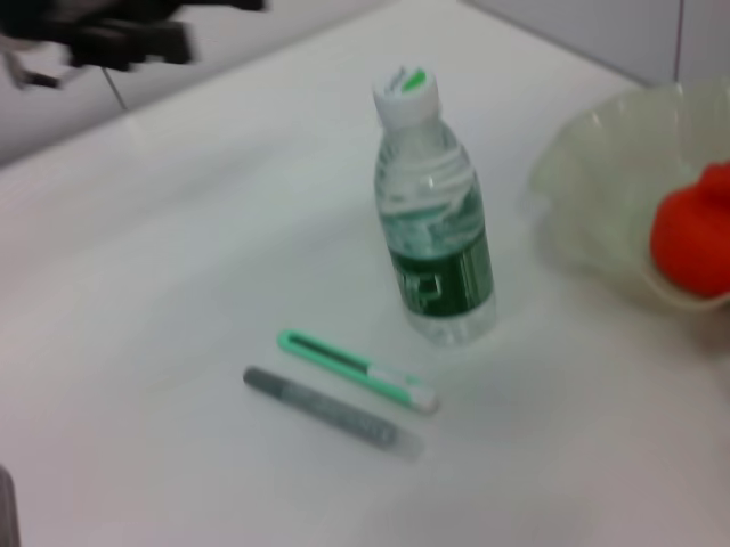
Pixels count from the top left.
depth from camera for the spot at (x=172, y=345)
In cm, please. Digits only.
49.6
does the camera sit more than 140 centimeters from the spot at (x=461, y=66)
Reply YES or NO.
NO
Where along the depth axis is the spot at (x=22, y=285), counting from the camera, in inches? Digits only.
23.2
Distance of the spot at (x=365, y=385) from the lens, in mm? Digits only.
428
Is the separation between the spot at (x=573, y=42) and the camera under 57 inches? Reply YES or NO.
YES
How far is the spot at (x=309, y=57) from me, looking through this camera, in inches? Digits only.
31.3
